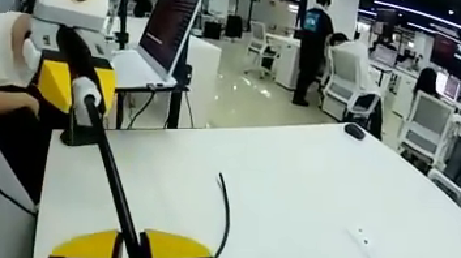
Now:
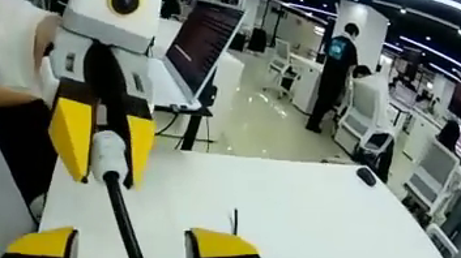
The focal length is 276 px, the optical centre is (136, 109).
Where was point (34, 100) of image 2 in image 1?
[20, 104]
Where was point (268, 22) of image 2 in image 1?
[242, 8]
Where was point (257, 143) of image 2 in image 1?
[246, 124]
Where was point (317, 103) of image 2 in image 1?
[300, 77]
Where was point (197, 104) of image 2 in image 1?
[173, 81]
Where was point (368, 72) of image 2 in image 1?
[346, 39]
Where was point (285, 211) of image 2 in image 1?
[276, 172]
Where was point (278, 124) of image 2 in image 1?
[264, 103]
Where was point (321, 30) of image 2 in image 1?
[295, 7]
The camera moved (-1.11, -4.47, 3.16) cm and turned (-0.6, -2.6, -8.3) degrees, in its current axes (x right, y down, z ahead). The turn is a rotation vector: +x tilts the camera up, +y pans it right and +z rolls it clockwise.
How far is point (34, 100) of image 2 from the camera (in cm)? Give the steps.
In image 1: (20, 104)
Lens distortion: too large to triangulate
Depth ≈ 95.9 cm
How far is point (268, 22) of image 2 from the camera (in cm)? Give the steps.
In image 1: (242, 8)
Lens distortion: too large to triangulate
Depth ≈ 526.1 cm
